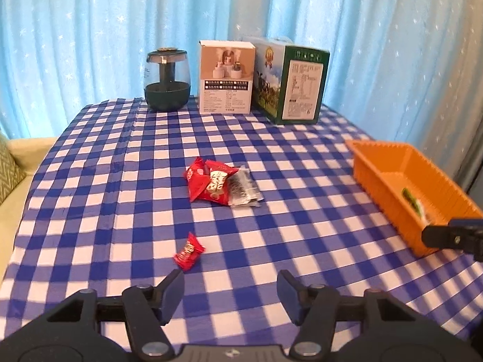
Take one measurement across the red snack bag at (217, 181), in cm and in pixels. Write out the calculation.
True span ≈ 6.0 cm
Opposite edges: (213, 201), (222, 163)
Span in the image = √((222 - 213)² + (201 - 163)²) = 39 px
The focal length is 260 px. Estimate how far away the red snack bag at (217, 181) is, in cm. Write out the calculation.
Distance from the camera = focal length · true span / span in the image = 260 · 6.0 / 39 = 40.0 cm
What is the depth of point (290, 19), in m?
0.704
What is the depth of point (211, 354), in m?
0.058
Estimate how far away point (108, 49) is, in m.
0.760
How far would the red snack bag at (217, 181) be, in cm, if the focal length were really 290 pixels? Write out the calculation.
Distance from the camera = focal length · true span / span in the image = 290 · 6.0 / 39 = 44.6 cm
